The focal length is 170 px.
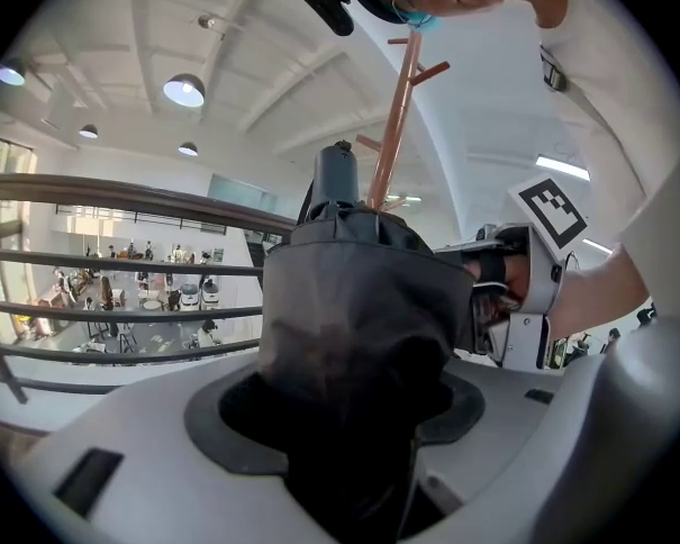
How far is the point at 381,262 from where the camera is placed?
0.069m

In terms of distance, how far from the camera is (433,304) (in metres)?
0.075

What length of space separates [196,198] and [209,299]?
588.1 centimetres

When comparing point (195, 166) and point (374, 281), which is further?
point (195, 166)

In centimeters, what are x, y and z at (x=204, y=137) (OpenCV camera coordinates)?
(-398.6, -392.5, 332.3)

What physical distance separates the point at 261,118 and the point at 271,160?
1.809 m

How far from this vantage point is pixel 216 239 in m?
5.035

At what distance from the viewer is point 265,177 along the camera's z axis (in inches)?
217.33

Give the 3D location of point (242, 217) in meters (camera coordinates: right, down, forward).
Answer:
(-0.345, -0.192, 0.533)

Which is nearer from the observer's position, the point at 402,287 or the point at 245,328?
the point at 402,287

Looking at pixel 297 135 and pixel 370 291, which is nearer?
pixel 370 291

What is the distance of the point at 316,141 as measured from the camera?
4.349 m

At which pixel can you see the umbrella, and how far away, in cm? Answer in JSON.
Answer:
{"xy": [361, 308], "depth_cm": 6.9}

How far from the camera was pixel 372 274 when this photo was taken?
0.227 feet

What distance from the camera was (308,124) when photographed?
3632 mm

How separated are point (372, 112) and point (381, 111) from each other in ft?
0.685

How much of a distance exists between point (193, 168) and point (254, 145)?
6.964 ft

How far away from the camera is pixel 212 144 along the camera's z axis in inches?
143.55
